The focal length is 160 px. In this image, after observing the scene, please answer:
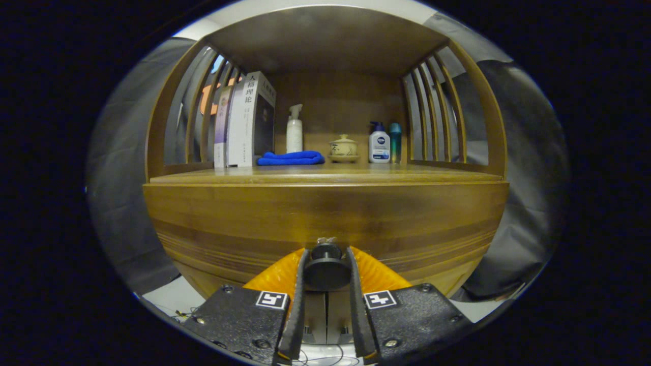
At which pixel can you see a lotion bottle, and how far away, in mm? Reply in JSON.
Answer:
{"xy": [379, 143], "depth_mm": 434}

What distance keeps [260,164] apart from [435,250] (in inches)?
13.74

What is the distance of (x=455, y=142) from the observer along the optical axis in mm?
262

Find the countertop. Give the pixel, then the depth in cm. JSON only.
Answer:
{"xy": [325, 175], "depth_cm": 13.4}

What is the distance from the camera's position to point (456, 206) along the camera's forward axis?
0.13 meters

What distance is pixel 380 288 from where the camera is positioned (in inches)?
2.91

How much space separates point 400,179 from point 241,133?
320 mm

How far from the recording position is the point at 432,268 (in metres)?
0.15

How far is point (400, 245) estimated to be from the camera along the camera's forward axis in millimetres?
138

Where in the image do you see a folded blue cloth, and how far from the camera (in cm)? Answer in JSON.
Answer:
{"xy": [291, 159], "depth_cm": 32.7}

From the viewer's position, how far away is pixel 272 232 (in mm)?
132

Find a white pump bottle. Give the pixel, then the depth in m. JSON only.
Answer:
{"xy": [294, 129], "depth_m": 0.411}

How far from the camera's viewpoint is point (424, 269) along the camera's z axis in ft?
0.48

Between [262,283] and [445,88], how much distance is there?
468 millimetres

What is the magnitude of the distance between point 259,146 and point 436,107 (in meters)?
0.45

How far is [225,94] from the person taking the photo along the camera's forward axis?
0.27 m

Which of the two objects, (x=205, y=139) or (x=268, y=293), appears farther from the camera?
(x=205, y=139)

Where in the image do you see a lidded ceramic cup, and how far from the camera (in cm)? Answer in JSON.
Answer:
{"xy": [343, 148], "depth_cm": 39.8}

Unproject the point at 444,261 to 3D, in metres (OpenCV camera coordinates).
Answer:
(0.143, 0.108, 0.145)

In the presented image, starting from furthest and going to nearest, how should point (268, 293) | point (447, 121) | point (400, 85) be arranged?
point (400, 85) > point (447, 121) > point (268, 293)

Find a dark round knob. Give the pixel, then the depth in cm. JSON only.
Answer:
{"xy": [326, 269], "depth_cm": 10.0}

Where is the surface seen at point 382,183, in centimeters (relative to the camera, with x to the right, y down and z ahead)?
(4.3, -0.2, 12.9)

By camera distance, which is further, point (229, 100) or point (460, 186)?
point (229, 100)
